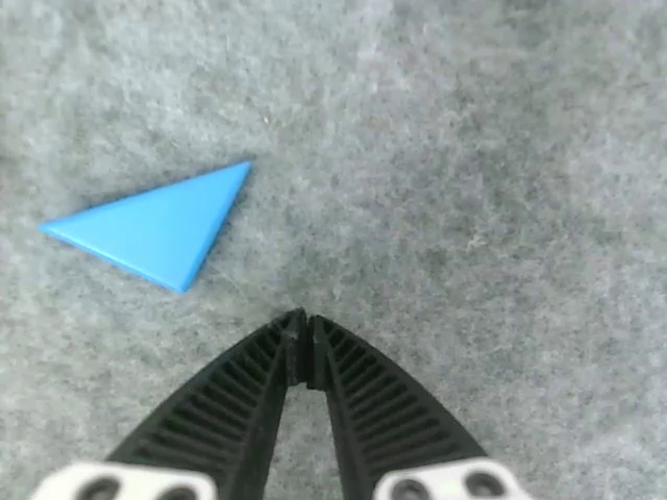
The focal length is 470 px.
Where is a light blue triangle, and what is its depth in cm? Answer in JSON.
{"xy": [156, 234], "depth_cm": 10.6}
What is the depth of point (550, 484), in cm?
13.6
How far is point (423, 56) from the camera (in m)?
0.12
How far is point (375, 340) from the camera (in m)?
0.12
